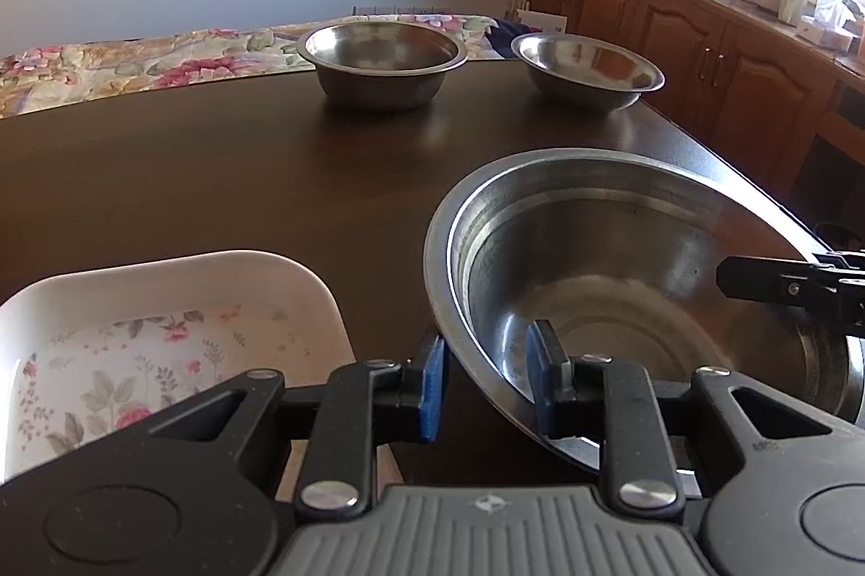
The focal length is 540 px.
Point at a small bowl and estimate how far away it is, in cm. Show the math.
Location: (393, 82)
Endpoints: (315, 66), (458, 66)
Apparent size = 458 - 315 = 143 px
Real size ~ 10.0 cm
Distance from the camera = focal length * real size / apparent size = 540 * 10.0 / 143 = 37.8 cm
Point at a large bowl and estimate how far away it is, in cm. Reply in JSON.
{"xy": [602, 245], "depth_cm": 23.1}
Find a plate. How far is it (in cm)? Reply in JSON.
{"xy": [91, 352], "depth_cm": 16.3}
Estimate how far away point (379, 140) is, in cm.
35.1
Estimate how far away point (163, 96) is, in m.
0.364
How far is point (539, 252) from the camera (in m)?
0.222
